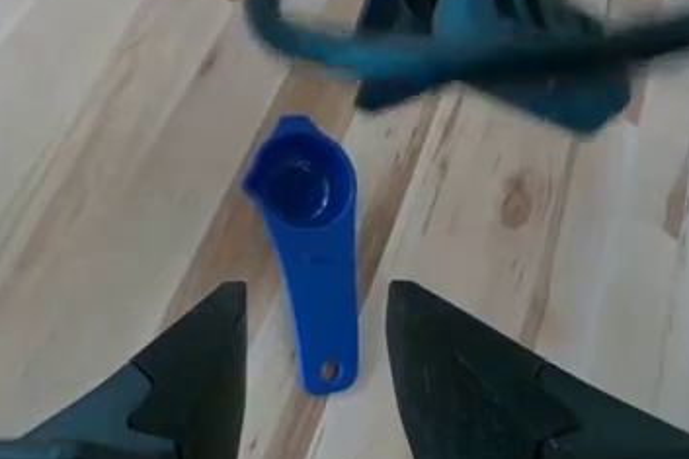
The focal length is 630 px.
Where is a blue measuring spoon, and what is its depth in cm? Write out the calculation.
Pixel: (307, 227)
Opposite edges: (299, 115), (304, 389)
Apparent size = sqrt((304 - 299)**2 + (389 - 115)**2) = 274 px
Actual size ~ 13.4 cm
Depth = focal length * actual size / apparent size = 630 * 13.4 / 274 = 30.8 cm
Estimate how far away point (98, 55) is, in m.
0.328
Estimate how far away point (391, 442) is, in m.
0.306
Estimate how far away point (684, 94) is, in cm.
43.8
